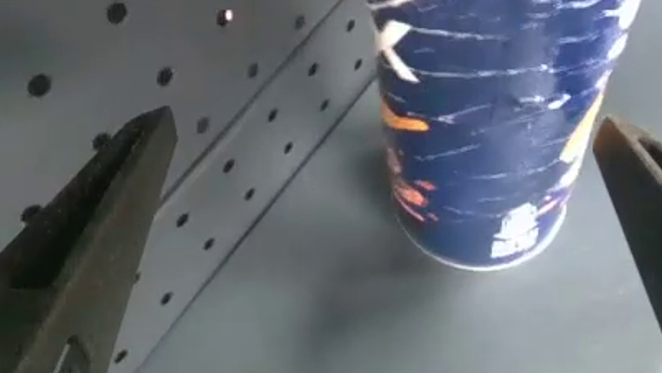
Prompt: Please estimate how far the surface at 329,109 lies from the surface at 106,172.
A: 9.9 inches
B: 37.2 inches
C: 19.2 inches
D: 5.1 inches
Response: D

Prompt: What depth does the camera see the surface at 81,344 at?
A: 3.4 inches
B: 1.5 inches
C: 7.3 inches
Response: A

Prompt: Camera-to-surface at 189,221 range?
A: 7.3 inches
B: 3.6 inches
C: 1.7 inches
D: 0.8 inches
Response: A

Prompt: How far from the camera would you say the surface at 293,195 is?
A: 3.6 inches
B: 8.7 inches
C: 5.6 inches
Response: B

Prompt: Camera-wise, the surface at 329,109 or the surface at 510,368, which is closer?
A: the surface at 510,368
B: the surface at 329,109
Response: A

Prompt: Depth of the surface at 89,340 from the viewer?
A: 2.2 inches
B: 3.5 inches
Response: B

